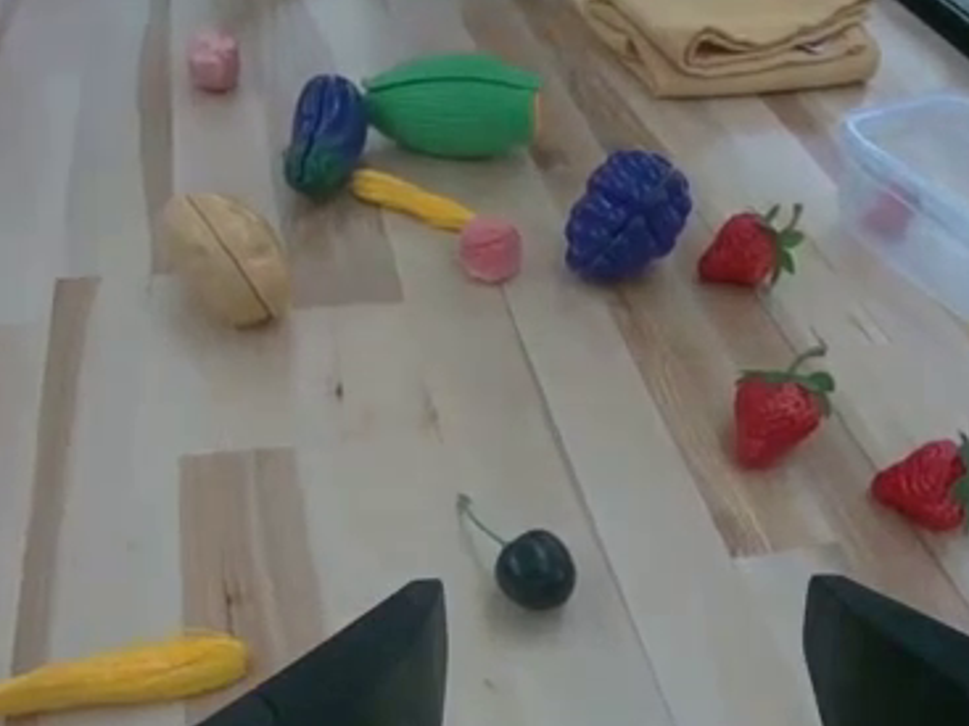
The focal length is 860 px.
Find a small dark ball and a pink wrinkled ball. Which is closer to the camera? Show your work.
Small dark ball: pixel (534, 561), depth ≈ 26.1 cm
Pink wrinkled ball: pixel (487, 246), depth ≈ 37.0 cm
Compare the depths: 26.1 < 37.0
Closer to the camera: small dark ball
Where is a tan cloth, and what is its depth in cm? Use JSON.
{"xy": [716, 38], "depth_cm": 52.2}
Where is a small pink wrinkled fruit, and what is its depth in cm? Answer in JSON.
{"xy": [212, 59], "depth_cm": 43.8}
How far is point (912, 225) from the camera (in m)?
0.419
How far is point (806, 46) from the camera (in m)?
0.562
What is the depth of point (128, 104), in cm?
43.0
